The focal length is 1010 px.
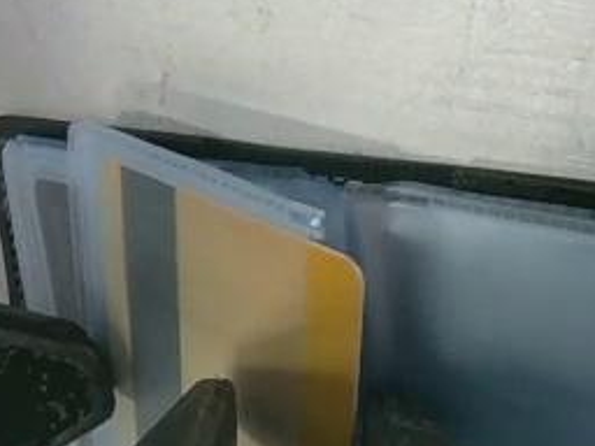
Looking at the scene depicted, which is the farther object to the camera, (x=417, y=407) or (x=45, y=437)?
(x=45, y=437)

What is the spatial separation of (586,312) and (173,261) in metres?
0.07

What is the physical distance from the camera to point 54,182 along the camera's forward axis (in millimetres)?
173

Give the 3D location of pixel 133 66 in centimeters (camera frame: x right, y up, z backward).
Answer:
(-2.6, 2.5, -16.4)

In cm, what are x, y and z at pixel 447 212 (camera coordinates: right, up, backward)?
(1.9, 0.1, -12.8)

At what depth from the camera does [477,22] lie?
0.403 ft

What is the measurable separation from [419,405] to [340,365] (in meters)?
0.01

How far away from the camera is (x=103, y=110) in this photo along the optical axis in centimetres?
17.2

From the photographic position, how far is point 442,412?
0.14m

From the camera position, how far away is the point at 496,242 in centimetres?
12.4

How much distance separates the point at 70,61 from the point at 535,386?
9.6 centimetres

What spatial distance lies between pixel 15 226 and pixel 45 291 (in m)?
0.01

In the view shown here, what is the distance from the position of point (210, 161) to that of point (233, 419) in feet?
0.14

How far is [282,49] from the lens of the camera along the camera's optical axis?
0.14 m

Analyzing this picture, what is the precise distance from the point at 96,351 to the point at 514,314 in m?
0.08

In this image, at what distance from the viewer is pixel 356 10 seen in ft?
0.44

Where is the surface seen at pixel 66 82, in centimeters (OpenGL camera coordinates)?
(-4.0, 2.4, -17.6)

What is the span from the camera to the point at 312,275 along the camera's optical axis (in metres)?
0.14

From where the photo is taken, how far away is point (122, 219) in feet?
0.53
